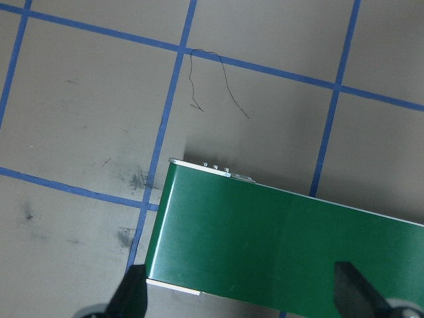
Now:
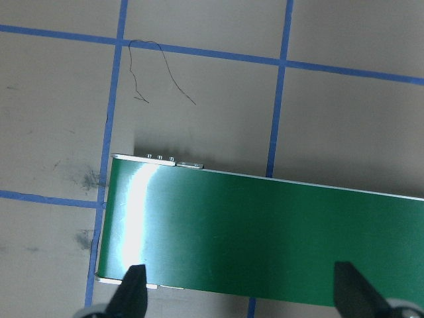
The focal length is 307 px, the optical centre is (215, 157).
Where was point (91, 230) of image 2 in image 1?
[133, 229]
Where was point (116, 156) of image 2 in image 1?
[174, 161]
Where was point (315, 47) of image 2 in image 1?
[370, 75]
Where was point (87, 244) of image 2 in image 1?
[127, 243]
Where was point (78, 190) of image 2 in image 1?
[125, 188]
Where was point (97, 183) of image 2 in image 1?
[144, 183]
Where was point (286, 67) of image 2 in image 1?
[340, 92]
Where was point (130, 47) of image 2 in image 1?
[191, 55]
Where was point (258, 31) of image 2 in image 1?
[317, 54]
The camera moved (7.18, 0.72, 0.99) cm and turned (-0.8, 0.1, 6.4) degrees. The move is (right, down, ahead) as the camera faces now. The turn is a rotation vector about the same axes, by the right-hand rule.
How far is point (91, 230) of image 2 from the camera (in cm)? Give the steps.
Same point in image 1: (133, 229)
Lens distortion: small
Without the rotation = (133, 229) rotated by (0.8, -0.1, -6.4) degrees = (141, 233)
Shift in x = 141 - 91 = 50 px
Pixels from centre = 141 - 215 = -74 px
Depth = (focal length * move right - pixels from centre * move ahead) / shift = (307 * 7.18 - (-74) * 0.99) / 50 = (2204.26 - (-73.26)) / 50 = 2277.52 / 50 = 45.6 cm
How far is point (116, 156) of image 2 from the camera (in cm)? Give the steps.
Same point in image 1: (174, 161)
Lens distortion: small
Without the rotation = (174, 161) rotated by (0.8, -0.1, -6.4) degrees = (174, 161)
Shift in x = 174 - 116 = 58 px
Pixels from centre = 174 - 215 = -41 px
Depth = (focal length * move right - pixels from centre * move ahead) / shift = (307 * 7.18 - (-41) * 0.99) / 58 = (2204.26 - (-40.59)) / 58 = 2244.85 / 58 = 38.7 cm
